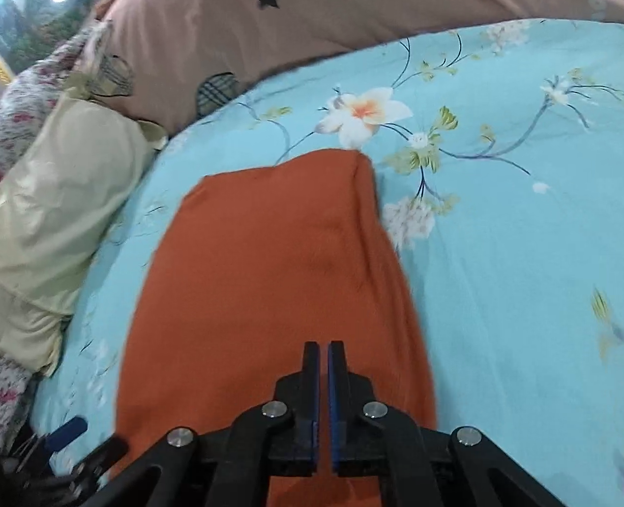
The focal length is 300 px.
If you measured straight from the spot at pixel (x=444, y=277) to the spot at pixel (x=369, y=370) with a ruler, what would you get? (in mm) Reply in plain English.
The real-world distance between the spot at pixel (x=444, y=277) and the spot at pixel (x=369, y=370) is approximately 83 mm.
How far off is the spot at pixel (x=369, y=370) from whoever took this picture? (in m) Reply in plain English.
The distance from the camera to the spot at pixel (x=369, y=370) is 0.127 m.
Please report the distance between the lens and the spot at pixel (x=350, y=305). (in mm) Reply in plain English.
Seen from the camera, the spot at pixel (x=350, y=305) lies at a depth of 158 mm.
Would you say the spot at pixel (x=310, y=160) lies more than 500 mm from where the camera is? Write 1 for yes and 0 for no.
0
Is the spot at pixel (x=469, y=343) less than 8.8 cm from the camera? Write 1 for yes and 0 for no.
0
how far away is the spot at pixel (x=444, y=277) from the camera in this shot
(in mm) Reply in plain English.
The distance from the camera to the spot at pixel (x=444, y=277) is 174 mm.
